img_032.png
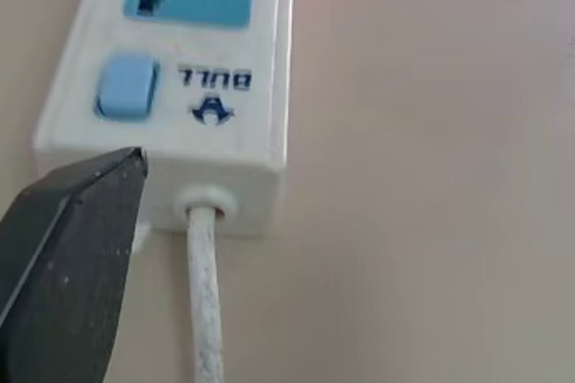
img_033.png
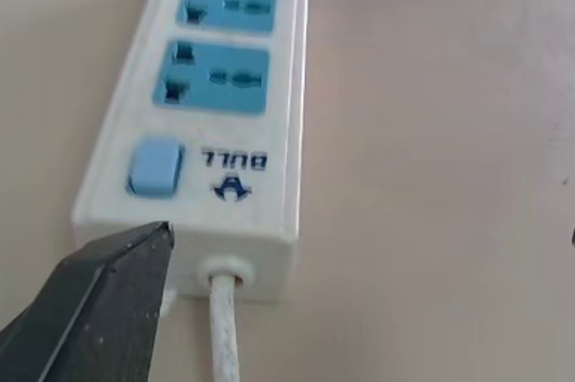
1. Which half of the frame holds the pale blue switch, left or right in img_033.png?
left
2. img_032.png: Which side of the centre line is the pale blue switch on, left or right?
left
